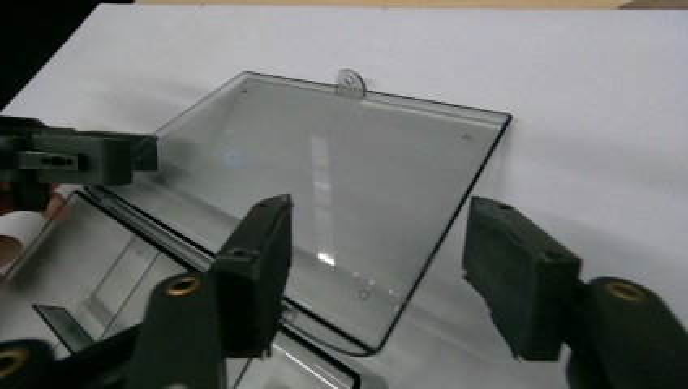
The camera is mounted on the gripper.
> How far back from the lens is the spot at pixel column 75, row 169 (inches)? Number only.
6.8
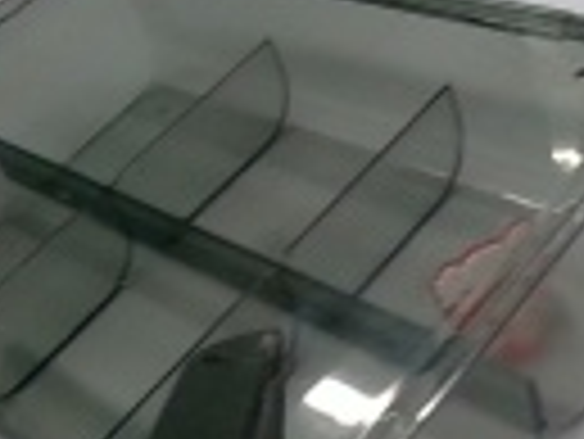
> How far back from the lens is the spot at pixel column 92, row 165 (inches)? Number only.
11.5
